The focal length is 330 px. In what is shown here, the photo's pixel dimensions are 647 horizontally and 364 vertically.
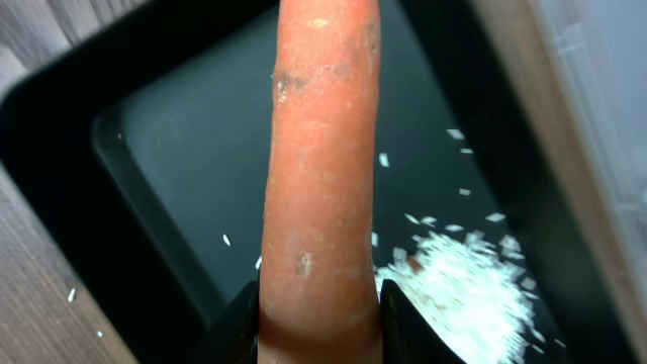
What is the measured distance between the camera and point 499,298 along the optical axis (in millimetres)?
171

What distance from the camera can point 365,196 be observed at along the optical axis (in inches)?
3.04

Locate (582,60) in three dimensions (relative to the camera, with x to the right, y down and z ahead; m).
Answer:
(0.124, -0.059, 0.156)

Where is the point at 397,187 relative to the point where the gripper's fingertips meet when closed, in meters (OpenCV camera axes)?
(0.038, -0.032, 0.071)

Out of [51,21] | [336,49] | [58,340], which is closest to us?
[336,49]

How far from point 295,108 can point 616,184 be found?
7.10 inches

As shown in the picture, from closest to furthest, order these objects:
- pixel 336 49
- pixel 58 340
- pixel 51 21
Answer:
pixel 336 49, pixel 51 21, pixel 58 340

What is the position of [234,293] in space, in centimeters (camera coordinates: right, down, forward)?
(-4.8, 5.9, 17.6)

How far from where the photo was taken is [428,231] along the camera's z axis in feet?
0.552

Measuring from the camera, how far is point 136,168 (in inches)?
6.60

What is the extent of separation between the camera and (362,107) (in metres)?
0.076

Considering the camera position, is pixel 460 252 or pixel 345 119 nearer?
pixel 345 119

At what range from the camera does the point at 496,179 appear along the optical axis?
0.527 ft

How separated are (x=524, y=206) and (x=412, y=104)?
7.3 cm

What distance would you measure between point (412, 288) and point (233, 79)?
5.53 inches

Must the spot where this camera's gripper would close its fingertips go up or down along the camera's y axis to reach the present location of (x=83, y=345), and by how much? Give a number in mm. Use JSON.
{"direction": "down", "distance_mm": 57}

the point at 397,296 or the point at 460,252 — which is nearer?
the point at 397,296

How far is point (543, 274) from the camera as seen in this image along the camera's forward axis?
0.166 meters

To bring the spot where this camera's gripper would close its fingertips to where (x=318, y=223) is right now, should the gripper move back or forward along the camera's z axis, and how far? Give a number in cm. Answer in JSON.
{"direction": "back", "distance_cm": 2.2}

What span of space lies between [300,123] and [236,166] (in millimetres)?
100

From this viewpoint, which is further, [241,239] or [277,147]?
[241,239]

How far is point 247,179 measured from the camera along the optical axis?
16.7 centimetres

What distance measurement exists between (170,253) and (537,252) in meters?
0.189

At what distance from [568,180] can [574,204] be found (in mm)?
13

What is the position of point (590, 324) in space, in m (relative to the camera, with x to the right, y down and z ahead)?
(0.133, 0.070, 0.162)

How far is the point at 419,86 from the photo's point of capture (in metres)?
0.160

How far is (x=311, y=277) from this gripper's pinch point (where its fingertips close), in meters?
0.025
